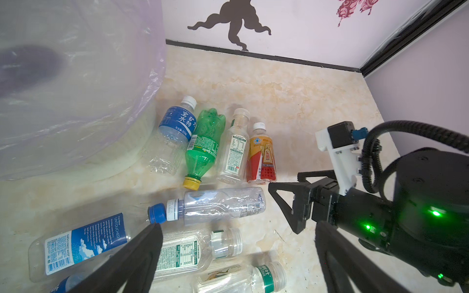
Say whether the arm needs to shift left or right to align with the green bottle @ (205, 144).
Left.
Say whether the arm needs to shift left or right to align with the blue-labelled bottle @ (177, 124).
Left.
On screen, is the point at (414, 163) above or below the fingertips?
Above.
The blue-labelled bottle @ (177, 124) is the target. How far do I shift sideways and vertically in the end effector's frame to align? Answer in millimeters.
109mm to the left / 27mm down.
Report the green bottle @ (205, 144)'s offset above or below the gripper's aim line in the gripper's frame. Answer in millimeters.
62mm down.
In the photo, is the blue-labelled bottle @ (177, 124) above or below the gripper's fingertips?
Above.
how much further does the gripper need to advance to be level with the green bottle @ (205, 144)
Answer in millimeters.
215mm.
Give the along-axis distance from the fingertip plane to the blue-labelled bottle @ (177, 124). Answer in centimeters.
22.8cm.
